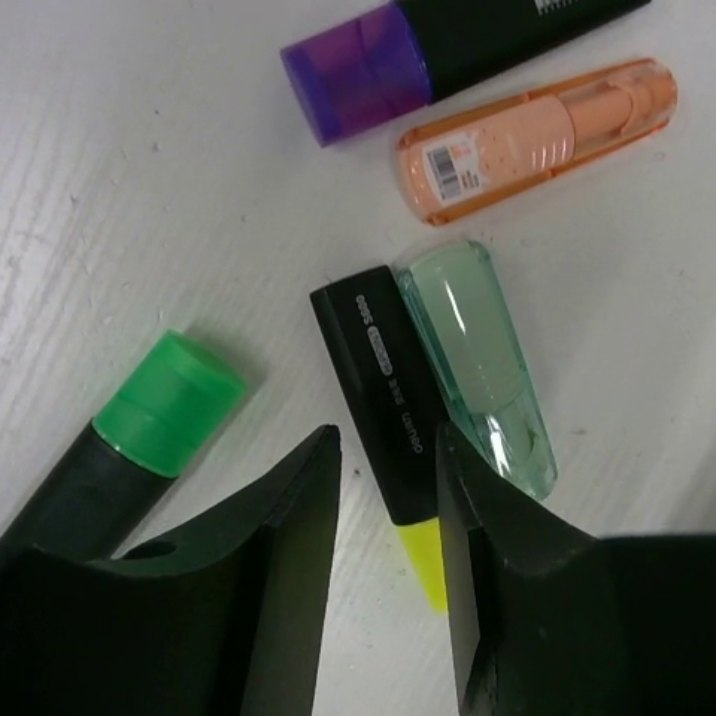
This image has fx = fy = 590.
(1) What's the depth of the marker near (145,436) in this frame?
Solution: 15.2 cm
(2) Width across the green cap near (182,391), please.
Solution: 3.4 cm
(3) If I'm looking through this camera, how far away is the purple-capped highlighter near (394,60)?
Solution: 14.9 cm
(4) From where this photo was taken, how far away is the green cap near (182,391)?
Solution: 15.2 cm
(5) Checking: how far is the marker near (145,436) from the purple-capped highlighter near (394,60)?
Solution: 11.5 cm
